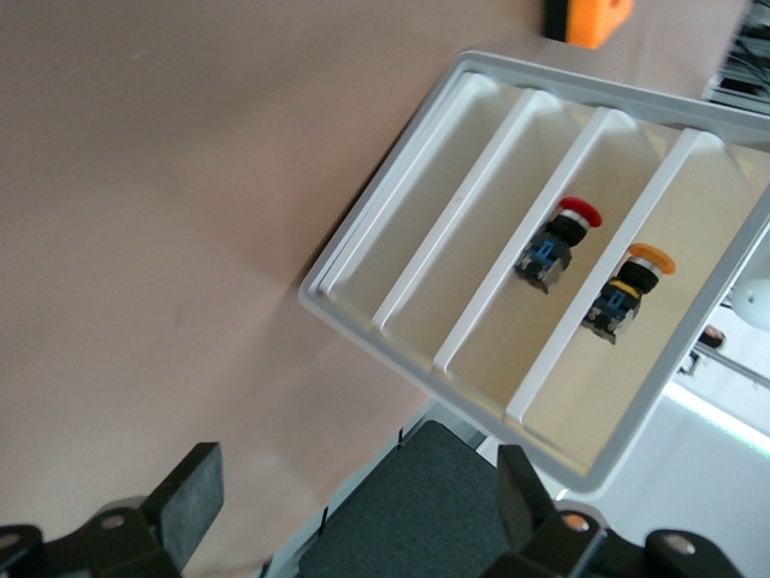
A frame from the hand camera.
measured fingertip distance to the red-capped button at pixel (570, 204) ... 30.1 centimeters
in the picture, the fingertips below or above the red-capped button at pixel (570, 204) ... below
